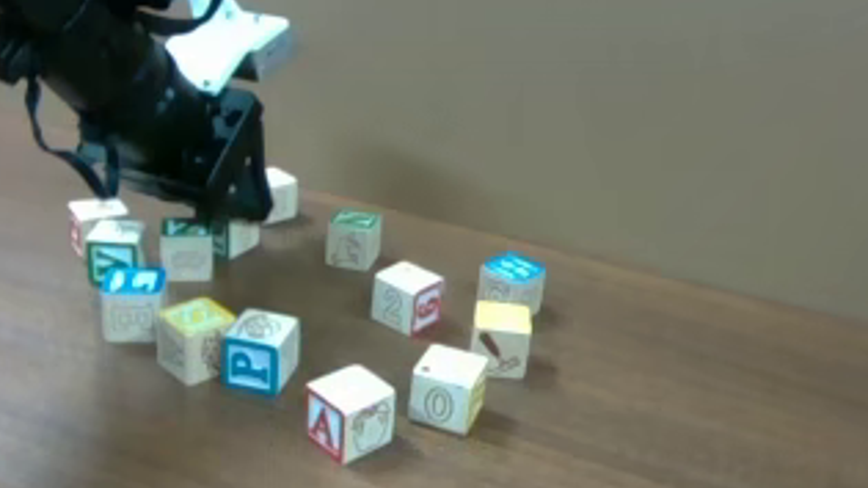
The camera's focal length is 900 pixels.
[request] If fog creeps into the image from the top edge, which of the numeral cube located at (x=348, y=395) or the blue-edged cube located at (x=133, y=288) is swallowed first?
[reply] the blue-edged cube
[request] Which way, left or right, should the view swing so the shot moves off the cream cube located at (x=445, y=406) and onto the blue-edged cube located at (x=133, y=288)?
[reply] left
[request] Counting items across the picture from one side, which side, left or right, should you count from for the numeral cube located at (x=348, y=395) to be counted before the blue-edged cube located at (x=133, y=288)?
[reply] right
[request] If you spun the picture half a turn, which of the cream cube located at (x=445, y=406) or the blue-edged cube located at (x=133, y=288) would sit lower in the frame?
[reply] the blue-edged cube
